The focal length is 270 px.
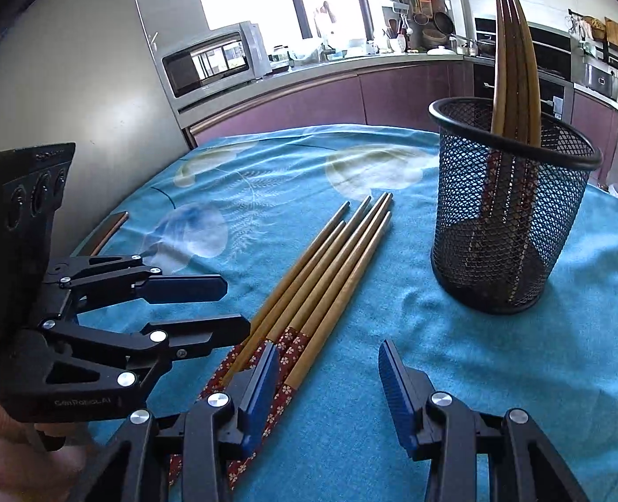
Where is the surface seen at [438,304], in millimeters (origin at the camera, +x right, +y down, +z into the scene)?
(73, 29, 139)

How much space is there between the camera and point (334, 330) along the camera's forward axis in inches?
5.69

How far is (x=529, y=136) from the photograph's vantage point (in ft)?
0.33

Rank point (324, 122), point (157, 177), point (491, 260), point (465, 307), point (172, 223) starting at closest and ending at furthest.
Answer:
1. point (491, 260)
2. point (465, 307)
3. point (172, 223)
4. point (157, 177)
5. point (324, 122)

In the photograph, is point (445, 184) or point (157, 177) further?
point (157, 177)

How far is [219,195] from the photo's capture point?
0.32 metres

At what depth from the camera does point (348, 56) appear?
1.48 meters

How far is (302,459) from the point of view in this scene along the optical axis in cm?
9.5

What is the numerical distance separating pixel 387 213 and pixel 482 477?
187mm

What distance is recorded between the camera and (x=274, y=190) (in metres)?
0.28

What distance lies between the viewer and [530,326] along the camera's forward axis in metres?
0.11

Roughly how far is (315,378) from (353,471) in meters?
0.05

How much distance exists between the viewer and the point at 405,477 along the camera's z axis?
0.256ft

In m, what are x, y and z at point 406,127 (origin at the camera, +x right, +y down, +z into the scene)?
(0.537, -0.721, 1.355)

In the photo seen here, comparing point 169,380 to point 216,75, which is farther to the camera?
point 216,75

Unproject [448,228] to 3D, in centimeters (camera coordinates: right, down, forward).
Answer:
(7.3, -1.4, 12.9)

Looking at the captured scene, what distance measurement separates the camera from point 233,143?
0.48m

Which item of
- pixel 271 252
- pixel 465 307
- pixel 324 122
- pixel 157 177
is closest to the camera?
pixel 465 307

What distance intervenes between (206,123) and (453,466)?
2.671ft

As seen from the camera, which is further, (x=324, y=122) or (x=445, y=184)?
(x=324, y=122)

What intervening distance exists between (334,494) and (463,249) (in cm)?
13.3

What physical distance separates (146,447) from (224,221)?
23.5 centimetres

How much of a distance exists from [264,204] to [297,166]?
0.08 meters
